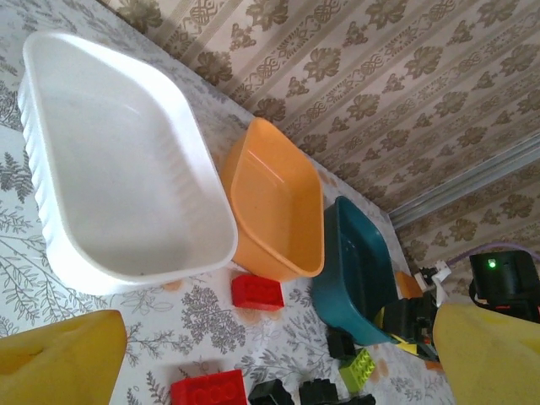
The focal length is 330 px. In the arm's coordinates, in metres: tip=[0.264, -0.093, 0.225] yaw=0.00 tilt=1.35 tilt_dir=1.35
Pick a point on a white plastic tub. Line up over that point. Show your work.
White plastic tub: pixel (136, 214)
Where the gripper would land: below the image
Gap right in the image ≈ 0.005 m
Gap up in the image ≈ 0.187 m
Image right, in the arm's axes = (cos(yaw), sin(yaw)) = (cos(0.00), sin(0.00)) = (1.000, 0.000)
Image up, in the arm's axes = (-sin(yaw), cos(yaw)) = (0.000, 1.000)
Move = gap right × image right + gap up × image up = 0.005 × (1.000, 0.000) + 0.187 × (0.000, 1.000) = (0.005, 0.187) m
Goal = tip + move = (0.264, -0.093) + (0.005, 0.187) = (0.269, 0.094) m
Distance to move = √(0.005² + 0.187²) = 0.187 m
Lined up before moving (within 0.02 m)? 0.187 ≥ 0.02, so no
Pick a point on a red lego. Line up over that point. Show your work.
Red lego: pixel (256, 293)
Where the gripper would land: below the image
Gap right in the image ≈ 0.157 m
Gap up in the image ≈ 0.156 m
Image right, in the arm's axes = (cos(yaw), sin(yaw)) = (cos(0.00), sin(0.00)) = (1.000, 0.000)
Image up, in the arm's axes = (-sin(yaw), cos(yaw)) = (0.000, 1.000)
Move = gap right × image right + gap up × image up = 0.157 × (1.000, 0.000) + 0.156 × (0.000, 1.000) = (0.157, 0.156) m
Goal = tip + move = (0.264, -0.093) + (0.157, 0.156) = (0.421, 0.063) m
Distance to move = √(0.157² + 0.156²) = 0.221 m
Lined up before moving (within 0.02 m)? 0.221 ≥ 0.02, so no
